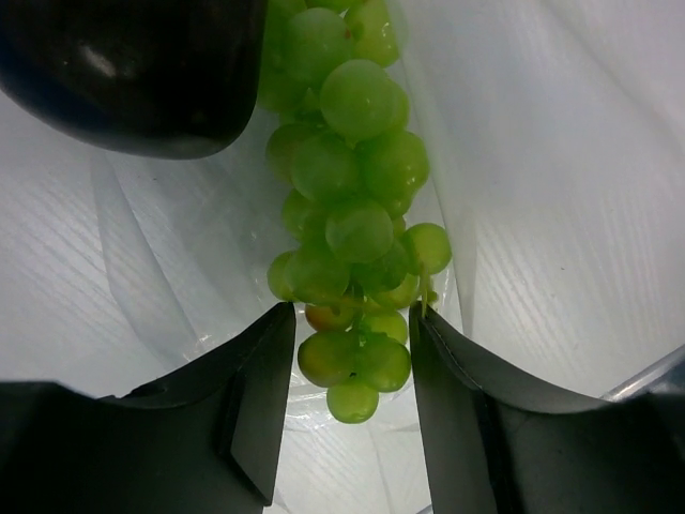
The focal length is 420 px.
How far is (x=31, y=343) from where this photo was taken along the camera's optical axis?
155 mm

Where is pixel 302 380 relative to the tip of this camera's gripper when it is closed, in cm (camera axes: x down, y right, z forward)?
(3.9, -2.2, 4.7)

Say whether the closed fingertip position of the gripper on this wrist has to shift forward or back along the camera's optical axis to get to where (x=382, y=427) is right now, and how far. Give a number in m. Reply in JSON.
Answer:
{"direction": "forward", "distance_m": 0.077}

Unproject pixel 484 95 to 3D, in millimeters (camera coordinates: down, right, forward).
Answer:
(-60, 51, 155)

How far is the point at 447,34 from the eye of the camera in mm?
142

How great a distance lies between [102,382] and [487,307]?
0.175 meters

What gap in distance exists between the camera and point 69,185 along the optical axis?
0.134 m

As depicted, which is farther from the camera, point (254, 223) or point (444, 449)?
point (254, 223)

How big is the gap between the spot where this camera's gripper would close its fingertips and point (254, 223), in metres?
0.048

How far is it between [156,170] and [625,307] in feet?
0.802

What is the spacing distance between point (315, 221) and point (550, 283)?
14.0cm

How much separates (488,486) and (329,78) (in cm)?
9.7

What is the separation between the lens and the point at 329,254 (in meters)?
0.124

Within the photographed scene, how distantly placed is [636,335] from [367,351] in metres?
0.199

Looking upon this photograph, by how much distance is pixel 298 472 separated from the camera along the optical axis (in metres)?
0.226

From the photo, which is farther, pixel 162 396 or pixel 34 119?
pixel 34 119

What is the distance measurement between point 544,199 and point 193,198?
146mm

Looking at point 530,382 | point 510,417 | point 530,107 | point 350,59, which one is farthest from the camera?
point 530,107

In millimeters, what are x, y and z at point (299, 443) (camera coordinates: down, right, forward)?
(96, -25, 216)

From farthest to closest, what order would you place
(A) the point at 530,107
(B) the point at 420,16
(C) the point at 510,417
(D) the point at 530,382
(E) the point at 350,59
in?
(A) the point at 530,107, (B) the point at 420,16, (E) the point at 350,59, (D) the point at 530,382, (C) the point at 510,417

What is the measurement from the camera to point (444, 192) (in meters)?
0.170

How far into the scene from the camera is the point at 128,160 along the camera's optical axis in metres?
0.135

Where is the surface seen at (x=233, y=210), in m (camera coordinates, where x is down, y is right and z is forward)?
(-0.017, -0.041, 0.152)

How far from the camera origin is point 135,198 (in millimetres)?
141

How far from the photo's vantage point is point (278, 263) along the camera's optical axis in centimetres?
14.8

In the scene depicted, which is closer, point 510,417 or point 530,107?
point 510,417

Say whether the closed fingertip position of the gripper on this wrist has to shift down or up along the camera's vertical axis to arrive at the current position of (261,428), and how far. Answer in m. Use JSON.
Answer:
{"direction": "down", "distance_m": 0.021}
